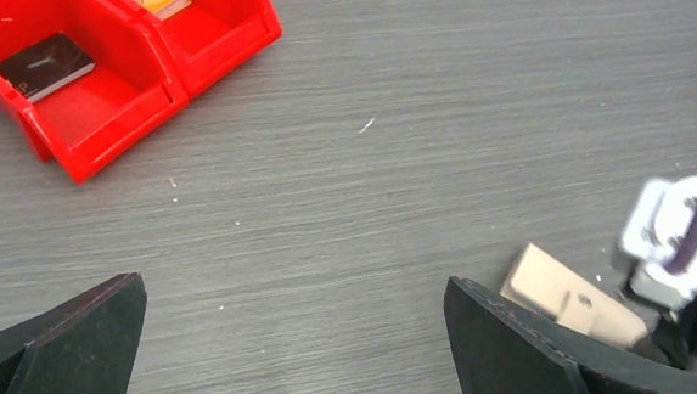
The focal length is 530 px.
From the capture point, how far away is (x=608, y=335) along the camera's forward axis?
413 millimetres

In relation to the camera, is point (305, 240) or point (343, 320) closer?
point (343, 320)

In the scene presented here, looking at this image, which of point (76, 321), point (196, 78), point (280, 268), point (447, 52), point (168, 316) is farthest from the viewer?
point (447, 52)

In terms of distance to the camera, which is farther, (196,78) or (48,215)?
(196,78)

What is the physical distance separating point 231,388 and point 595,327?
10.97 inches

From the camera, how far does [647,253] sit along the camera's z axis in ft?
0.754

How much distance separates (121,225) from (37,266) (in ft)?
0.223

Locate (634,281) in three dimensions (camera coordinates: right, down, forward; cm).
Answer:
(12.3, 3.7, 23.5)

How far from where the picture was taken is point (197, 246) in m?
0.406

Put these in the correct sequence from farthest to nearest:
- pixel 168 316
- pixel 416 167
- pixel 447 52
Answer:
pixel 447 52
pixel 416 167
pixel 168 316

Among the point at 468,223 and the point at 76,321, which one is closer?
the point at 76,321

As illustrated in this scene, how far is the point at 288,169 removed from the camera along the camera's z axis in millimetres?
459

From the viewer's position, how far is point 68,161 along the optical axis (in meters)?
0.374

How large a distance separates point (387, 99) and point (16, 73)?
34.1cm

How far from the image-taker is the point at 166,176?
0.433m

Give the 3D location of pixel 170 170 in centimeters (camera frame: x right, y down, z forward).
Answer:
(-15.1, -2.2, 43.7)

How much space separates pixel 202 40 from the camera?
0.515 meters

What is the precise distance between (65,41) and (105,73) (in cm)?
4.9

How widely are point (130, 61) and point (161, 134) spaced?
6.6 cm

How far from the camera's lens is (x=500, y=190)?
0.488m

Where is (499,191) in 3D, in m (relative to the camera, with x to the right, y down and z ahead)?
(0.134, -0.004, 0.486)

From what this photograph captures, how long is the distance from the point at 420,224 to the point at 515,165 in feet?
0.392

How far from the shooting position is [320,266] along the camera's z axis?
0.416m
